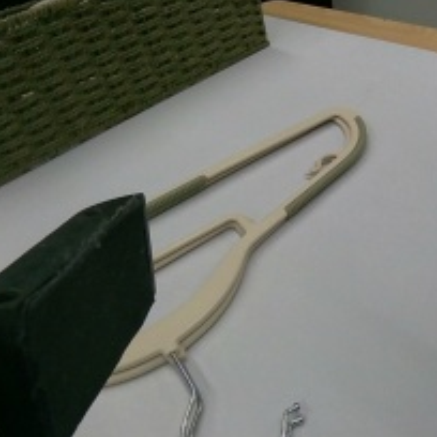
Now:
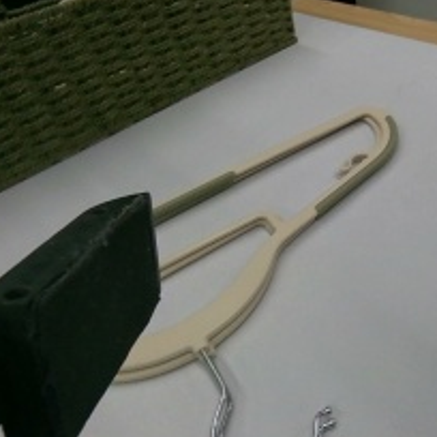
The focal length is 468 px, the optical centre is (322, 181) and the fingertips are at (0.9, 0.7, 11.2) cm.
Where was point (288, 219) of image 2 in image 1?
[258, 221]
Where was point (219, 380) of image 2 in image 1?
[189, 382]
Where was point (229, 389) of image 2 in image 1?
[199, 391]
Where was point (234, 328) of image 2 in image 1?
[204, 330]
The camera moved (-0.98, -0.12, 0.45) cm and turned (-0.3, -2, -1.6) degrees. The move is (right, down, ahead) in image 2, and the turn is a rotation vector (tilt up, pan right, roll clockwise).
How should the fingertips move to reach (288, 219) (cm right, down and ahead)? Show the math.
Same point in image 1: (258, 221)
Lens distortion: small
Corrected for the turn = (258, 221) rotated by (0.3, 2, 1.6) degrees = (274, 217)
Shift in x = 274 - 288 = -14 px
Pixels from centre = 274 - 322 = -48 px
Depth = (focal length × move right - pixels from centre × move ahead) / shift = (468 × (-0.98) - (-48) × 0.45) / (-14) = (-458.64 - (-21.6)) / (-14) = -437.04 / (-14) = 31.2 cm
Right of the camera = (x - centre x) × depth / focal length = (288 - 322) × 31.2 / 468 = -2.3 cm
Down from the camera = (y - centre y) × depth / focal length = (219 - 181) × 31.2 / 468 = 2.5 cm
From the fingertips = (right, down, depth) - fingertips = (-2.3, 2.5, 31.2) - (0.9, 0.7, 11.2) = (-3.2, 1.8, 20.0) cm
Between the fingers? no
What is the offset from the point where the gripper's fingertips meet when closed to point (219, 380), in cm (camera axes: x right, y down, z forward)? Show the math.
Same point in image 1: (189, 382)
Lens distortion: small
Corrected for the turn = (189, 382) rotated by (0.3, 2, 1.6) degrees = (201, 374)
Shift in x = 201 - 219 = -18 px
Pixels from centre = 201 - 322 = -121 px
Depth = (focal length × move right - pixels from centre × move ahead) / shift = (468 × (-0.98) - (-121) × 0.45) / (-18) = (-458.64 - (-54.45)) / (-18) = -404.19 / (-18) = 22.5 cm
Right of the camera = (x - centre x) × depth / focal length = (219 - 322) × 22.5 / 468 = -5.0 cm
Down from the camera = (y - centre y) × depth / focal length = (380 - 181) × 22.5 / 468 = 9.6 cm
From the fingertips = (right, down, depth) - fingertips = (-5.0, 9.6, 22.5) - (0.9, 0.7, 11.2) = (-5.9, 8.9, 11.3) cm
Between the fingers? no
